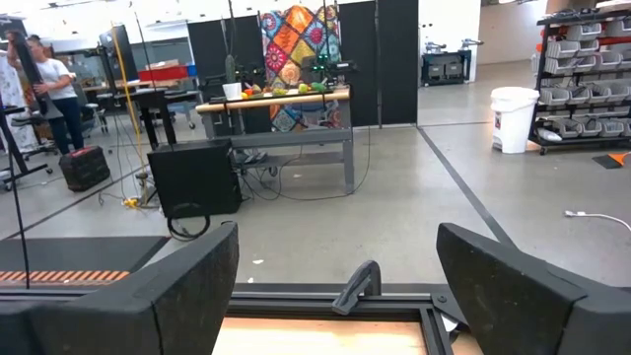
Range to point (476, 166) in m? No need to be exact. 3.1
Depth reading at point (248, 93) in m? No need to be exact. 2.8
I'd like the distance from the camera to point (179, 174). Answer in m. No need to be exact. 2.5
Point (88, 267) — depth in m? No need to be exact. 2.1
